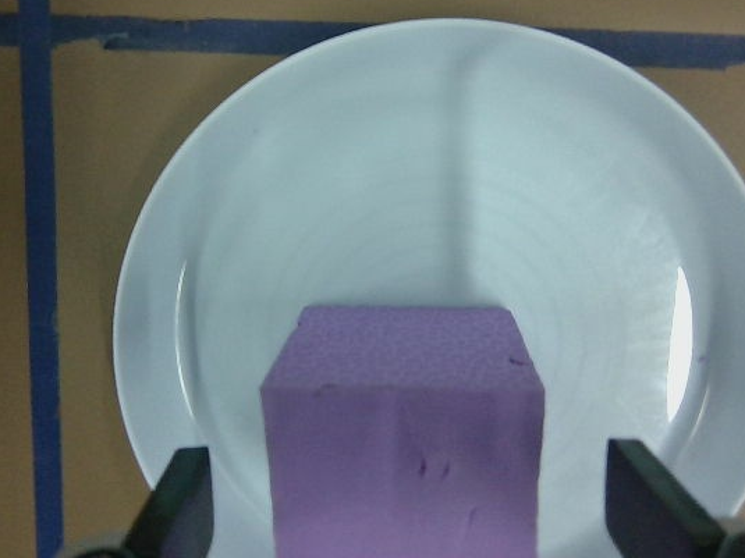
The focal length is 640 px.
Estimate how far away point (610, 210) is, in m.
0.191
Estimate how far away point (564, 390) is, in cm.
20.0
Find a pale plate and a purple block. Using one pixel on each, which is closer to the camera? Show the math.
Pale plate: at (465, 169), depth ≈ 19.2 cm
Purple block: at (403, 432), depth ≈ 14.1 cm
Depths: 14.1 < 19.2
Answer: purple block
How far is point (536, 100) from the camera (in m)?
0.187
